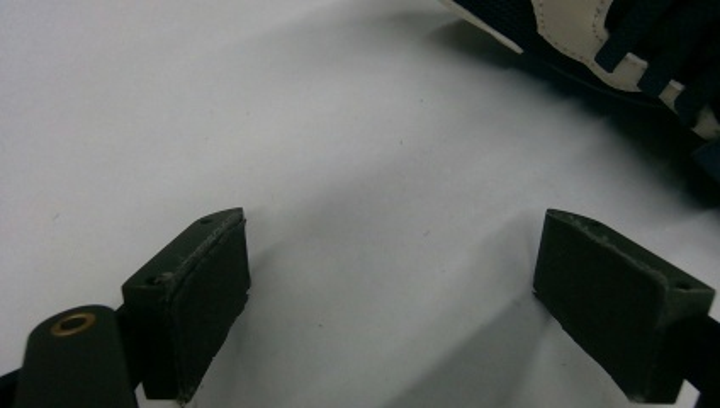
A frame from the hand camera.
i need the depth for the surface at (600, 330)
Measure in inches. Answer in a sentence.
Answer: From where the picture was taken, the surface at (600, 330) is about 2.8 in away.
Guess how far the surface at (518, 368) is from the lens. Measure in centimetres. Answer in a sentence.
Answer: The surface at (518, 368) lies at roughly 9.1 cm from the camera.
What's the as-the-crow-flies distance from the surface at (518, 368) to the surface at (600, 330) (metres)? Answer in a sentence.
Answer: Measured in 3D, the distance from the surface at (518, 368) to the surface at (600, 330) is 0.027 m.
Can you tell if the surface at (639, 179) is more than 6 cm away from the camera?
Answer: yes
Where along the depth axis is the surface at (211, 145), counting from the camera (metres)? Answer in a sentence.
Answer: The camera is separated from the surface at (211, 145) by 0.130 m.
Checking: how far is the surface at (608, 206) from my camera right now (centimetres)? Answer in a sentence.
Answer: The distance from the camera to the surface at (608, 206) is 11.2 cm.
